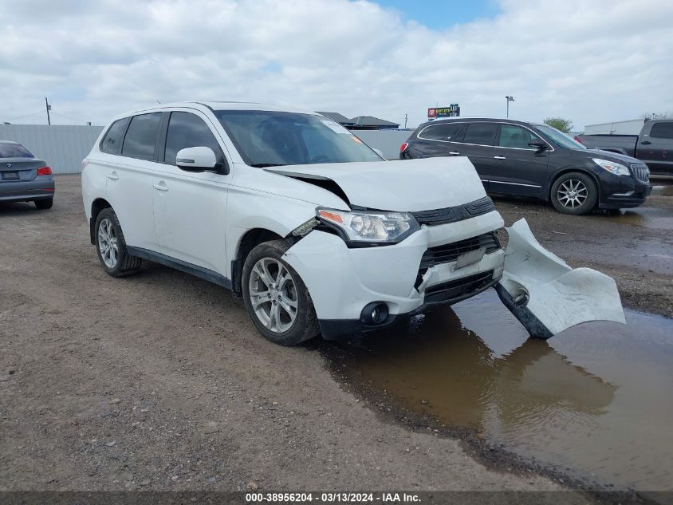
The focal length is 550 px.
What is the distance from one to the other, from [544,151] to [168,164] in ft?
26.5

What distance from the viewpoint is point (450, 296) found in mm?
3945

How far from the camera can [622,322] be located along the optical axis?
4.14 metres

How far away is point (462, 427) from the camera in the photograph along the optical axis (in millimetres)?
3175

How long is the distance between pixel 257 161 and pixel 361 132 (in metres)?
27.8

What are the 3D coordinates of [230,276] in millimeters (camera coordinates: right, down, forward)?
(-874, 196, 4524)

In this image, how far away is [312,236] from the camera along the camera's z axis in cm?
376

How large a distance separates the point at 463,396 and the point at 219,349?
6.07 ft

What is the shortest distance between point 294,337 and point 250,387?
0.57 m

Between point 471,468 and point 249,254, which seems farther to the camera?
point 249,254

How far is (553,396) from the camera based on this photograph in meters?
3.52

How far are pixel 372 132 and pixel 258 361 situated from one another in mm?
30424

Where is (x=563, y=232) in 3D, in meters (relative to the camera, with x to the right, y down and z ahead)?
(3.64, -0.32, 8.83)

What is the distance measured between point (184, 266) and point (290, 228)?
1632 mm

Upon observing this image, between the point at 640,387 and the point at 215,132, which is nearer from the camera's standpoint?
the point at 640,387

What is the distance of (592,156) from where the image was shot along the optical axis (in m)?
10.3

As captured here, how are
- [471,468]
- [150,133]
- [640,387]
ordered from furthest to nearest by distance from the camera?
1. [150,133]
2. [640,387]
3. [471,468]

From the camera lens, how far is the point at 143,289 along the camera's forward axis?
5.81 metres

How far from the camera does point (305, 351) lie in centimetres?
417

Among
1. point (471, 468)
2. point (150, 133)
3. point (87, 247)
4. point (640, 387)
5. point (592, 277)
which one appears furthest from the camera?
point (87, 247)

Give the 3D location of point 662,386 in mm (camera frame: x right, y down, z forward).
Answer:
(2119, 872, 3583)

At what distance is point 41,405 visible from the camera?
3.37m

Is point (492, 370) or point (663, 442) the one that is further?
point (492, 370)
